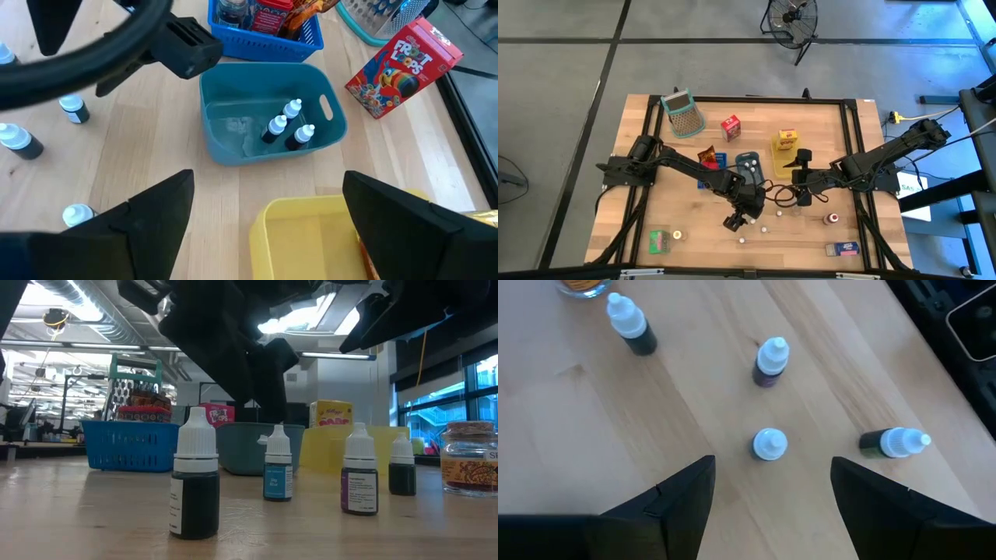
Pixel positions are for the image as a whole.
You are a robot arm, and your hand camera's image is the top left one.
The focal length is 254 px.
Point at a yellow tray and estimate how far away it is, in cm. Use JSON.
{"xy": [312, 228], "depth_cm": 27.7}
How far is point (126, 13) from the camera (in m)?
0.334
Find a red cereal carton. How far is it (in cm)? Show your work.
Location: (405, 58)
Edges: (382, 48), (421, 88)
Size in pixels = √((421 - 382)² + (88 - 48)²) = 56 px
Real size ≈ 7.0 cm
Distance from the camera = focal length · real size / size in pixels = 254 · 7.0 / 56 = 31.8 cm
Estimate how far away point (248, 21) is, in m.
0.328
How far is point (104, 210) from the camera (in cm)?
22.8
